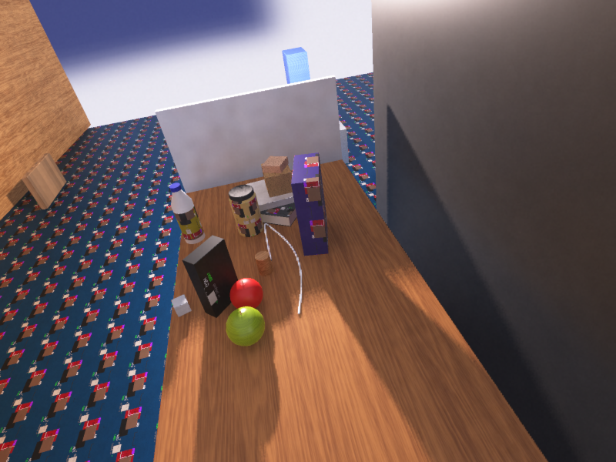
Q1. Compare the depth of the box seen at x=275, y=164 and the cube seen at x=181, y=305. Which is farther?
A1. The box.

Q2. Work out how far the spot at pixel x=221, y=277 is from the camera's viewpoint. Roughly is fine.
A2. 85 cm.

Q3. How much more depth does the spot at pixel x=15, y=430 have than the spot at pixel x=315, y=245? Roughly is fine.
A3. 60 cm.

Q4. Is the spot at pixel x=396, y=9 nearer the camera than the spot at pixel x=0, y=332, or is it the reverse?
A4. The spot at pixel x=396, y=9.

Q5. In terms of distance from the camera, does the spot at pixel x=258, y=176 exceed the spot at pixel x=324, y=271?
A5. Yes.

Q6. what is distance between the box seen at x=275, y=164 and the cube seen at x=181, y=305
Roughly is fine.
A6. 50 cm.

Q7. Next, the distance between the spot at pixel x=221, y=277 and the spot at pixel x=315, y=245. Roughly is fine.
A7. 26 cm.

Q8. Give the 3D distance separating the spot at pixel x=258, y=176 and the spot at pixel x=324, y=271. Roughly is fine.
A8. 64 cm.

